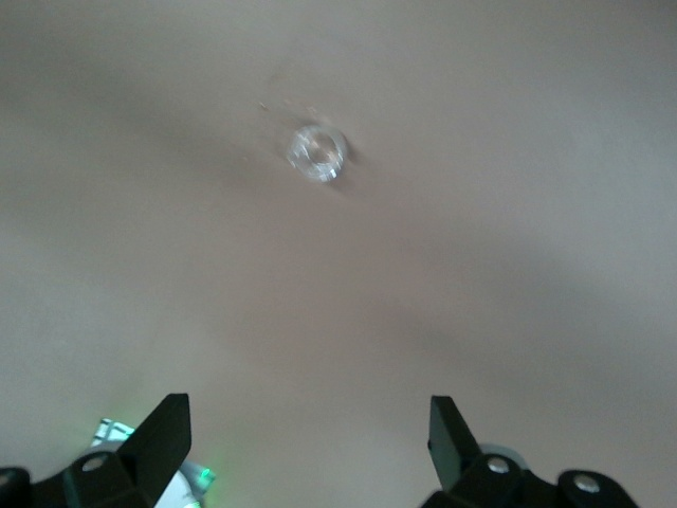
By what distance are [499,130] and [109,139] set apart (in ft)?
1.388

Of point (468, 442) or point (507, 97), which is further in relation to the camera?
point (507, 97)

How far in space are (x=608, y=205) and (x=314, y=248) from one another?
310mm

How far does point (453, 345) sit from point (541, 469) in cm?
22.8

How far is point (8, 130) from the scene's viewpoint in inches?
18.72

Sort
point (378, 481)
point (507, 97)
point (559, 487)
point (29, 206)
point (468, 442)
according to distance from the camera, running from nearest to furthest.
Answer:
point (559, 487) → point (468, 442) → point (507, 97) → point (29, 206) → point (378, 481)

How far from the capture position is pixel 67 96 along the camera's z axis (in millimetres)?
450

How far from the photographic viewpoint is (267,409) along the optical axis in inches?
22.63

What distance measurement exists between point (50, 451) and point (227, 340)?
1.405 ft

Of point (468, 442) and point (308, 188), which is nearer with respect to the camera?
point (468, 442)

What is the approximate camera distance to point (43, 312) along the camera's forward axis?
0.571 meters

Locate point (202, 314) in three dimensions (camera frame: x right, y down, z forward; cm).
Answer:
(-18.0, 7.7, 53.2)

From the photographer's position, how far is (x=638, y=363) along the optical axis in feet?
1.533

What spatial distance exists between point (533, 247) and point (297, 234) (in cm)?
25.8

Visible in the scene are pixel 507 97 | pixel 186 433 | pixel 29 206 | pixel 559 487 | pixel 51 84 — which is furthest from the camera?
pixel 29 206

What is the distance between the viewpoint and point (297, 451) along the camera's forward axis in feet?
1.959

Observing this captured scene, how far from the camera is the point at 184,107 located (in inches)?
17.14

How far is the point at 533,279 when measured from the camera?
44.9 centimetres

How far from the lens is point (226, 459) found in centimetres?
62.8

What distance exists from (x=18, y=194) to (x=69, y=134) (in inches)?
4.56

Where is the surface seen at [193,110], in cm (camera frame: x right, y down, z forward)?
(-15.8, -15.5, 43.6)

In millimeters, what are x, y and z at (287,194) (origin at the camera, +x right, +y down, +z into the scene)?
(-60, -68, 454)

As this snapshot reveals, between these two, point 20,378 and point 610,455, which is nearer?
point 610,455
